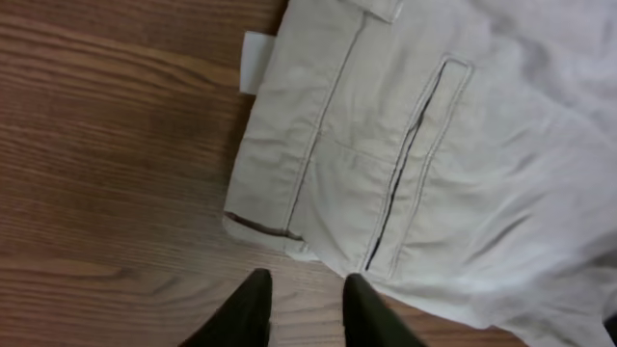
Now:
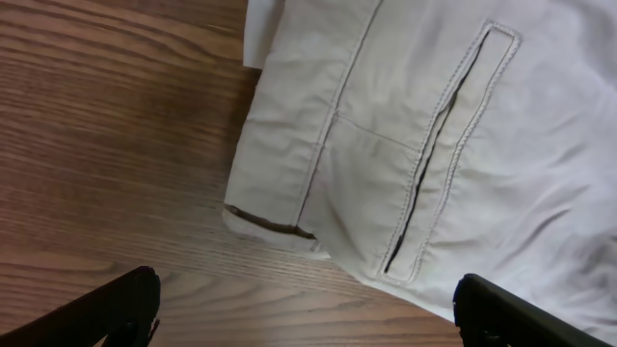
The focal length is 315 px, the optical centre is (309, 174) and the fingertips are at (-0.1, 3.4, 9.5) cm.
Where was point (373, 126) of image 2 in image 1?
[351, 143]
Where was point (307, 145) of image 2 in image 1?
[295, 159]
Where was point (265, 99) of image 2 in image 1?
[259, 121]
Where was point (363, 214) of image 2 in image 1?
[345, 219]
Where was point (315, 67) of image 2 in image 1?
[301, 94]
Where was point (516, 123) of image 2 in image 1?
[475, 138]
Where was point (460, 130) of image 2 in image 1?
[428, 145]
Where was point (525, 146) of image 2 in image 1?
[485, 157]
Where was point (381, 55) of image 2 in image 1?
[357, 83]
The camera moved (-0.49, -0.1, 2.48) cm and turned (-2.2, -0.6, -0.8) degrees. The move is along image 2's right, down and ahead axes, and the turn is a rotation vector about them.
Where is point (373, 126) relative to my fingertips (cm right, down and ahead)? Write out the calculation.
Same point in image 1: (351, 143)
Lens distortion: small
With the camera's turn undone = (351, 143) rotated by (2.2, 0.6, 0.8) degrees = (355, 131)
Disparity in x = 355 - 373 = -18 px
Pixels from centre = 355 - 309 = 46 px
Depth = (focal length × move right - pixels from centre × move ahead) / disparity = (315 × (-0.49) - 46 × 2.48) / (-18) = (-154.35 - 114.08) / (-18) = -268.43 / (-18) = 14.9 cm
Right of the camera = (x - centre x) × depth / focal length = (373 - 309) × 14.9 / 315 = 3.0 cm
Down from the camera = (y - centre y) × depth / focal length = (126 - 174) × 14.9 / 315 = -2.3 cm
From the fingertips = (right, down, depth) - fingertips = (3.0, -2.3, 14.9) - (-0.1, 3.4, 9.5) = (3.1, -5.7, 5.4) cm
Between the fingers? no
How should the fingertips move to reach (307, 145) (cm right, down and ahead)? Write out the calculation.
Same point in image 1: (295, 159)
Lens distortion: small
With the camera's turn undone = (295, 159) rotated by (2.2, 0.6, 0.8) degrees = (299, 147)
Disparity in x = 299 - 307 = -8 px, too small to triangulate
Depth ≈ 15.0 cm
Right of the camera = (x - centre x) × depth / focal length = (307 - 309) × 15.0 / 315 = -0.1 cm
Down from the camera = (y - centre y) × depth / focal length = (145 - 174) × 15.0 / 315 = -1.4 cm
From the fingertips = (right, down, depth) - fingertips = (-0.1, -1.4, 15.0) - (-0.1, 3.4, 9.5) = (0.0, -4.8, 5.5) cm
Between the fingers? no
